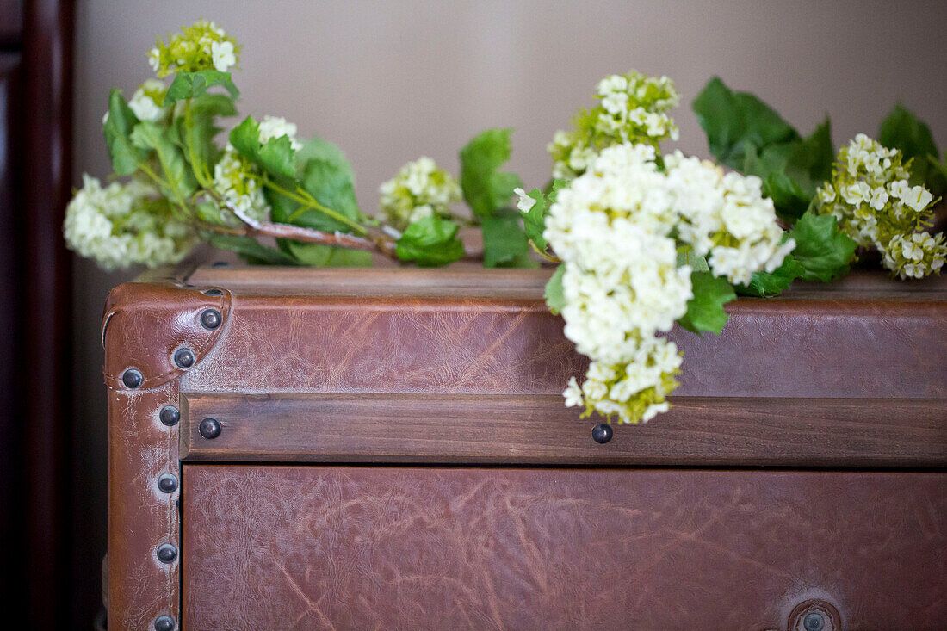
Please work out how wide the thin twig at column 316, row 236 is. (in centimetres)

about 0.7 centimetres

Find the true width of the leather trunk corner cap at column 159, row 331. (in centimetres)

about 7.1 centimetres

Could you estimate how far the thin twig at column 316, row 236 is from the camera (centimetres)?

about 60.7 centimetres

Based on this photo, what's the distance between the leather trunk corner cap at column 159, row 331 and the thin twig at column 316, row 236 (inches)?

about 6.0 inches

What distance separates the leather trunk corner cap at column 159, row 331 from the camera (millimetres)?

about 478 millimetres

